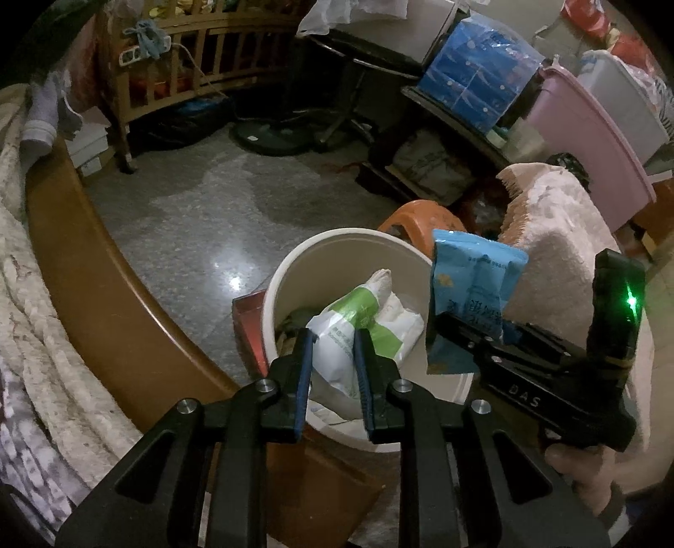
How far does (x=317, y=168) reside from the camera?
95.7 cm

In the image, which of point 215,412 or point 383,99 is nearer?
point 215,412

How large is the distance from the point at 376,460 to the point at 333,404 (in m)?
0.46

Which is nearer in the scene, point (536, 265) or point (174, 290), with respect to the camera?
point (536, 265)

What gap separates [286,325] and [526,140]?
33.03 inches

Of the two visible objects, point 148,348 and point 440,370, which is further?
point 440,370

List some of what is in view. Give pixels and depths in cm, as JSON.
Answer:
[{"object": "orange stool", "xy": [421, 215], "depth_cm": 69.5}, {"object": "floor", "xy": [202, 219], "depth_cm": 68.5}, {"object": "white bucket", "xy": [337, 244], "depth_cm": 32.1}, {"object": "blue snack bag", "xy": [472, 278], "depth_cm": 16.3}, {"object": "white-and-green wrapper", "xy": [358, 324], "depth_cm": 12.1}]

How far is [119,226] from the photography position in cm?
57.1

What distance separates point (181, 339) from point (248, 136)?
98.2 centimetres

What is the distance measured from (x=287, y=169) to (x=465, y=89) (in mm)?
684

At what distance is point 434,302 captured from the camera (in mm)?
182

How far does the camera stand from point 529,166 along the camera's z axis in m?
0.54

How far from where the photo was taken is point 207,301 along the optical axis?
0.58m

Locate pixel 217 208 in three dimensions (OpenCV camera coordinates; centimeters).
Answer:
(-35.4, -20.4, 72.0)

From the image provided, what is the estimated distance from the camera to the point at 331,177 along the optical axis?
0.96 meters

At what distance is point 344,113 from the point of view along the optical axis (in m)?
1.03

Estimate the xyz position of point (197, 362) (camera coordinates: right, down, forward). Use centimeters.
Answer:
(-7.6, 4.9, 12.6)

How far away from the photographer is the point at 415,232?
67.5 centimetres
